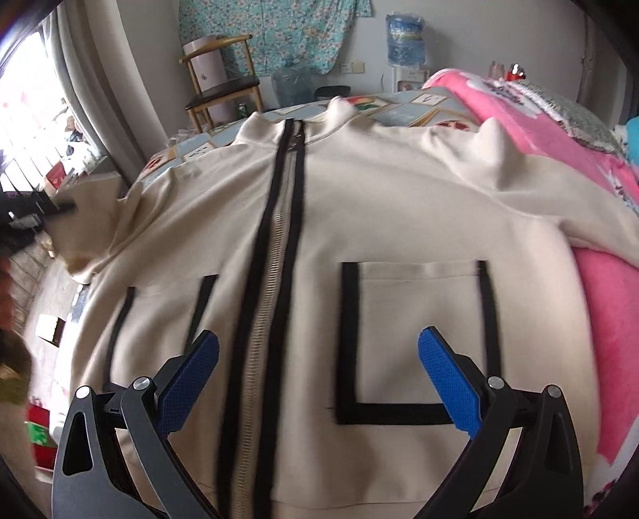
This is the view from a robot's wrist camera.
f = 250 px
how far is the spot at pixel <449, 117> from the spot at pixel <467, 347> in real life
A: 19.1 cm
B: 36.7 cm
B: 36.7 cm

The spot at pixel <226, 325> is how far from the spot at pixel <334, 338>?
A: 3.8 cm
B: 5.6 cm
C: 11.8 cm
D: 8.1 cm
D: 8.1 cm

please estimate depth for the spot at pixel <260, 110>
A: 108.9 cm
B: 305.1 cm
C: 182.3 cm
D: 65.0 cm
A: 108.9 cm

